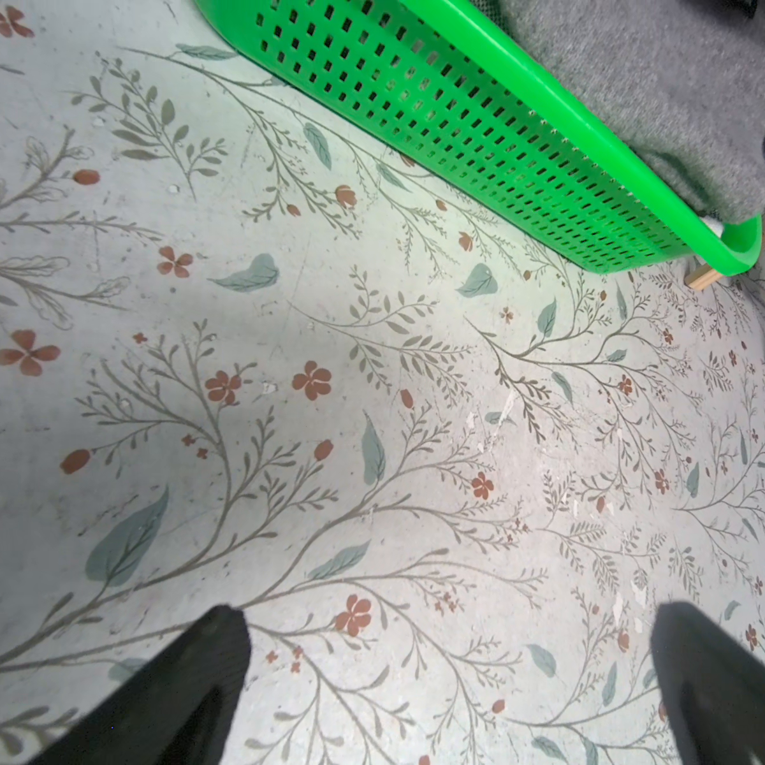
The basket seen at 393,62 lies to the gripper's left.
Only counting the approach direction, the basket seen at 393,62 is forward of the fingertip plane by 16 centimetres.
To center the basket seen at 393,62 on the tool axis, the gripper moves 2 centimetres left and 12 centimetres up.
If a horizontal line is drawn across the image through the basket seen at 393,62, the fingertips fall below it.
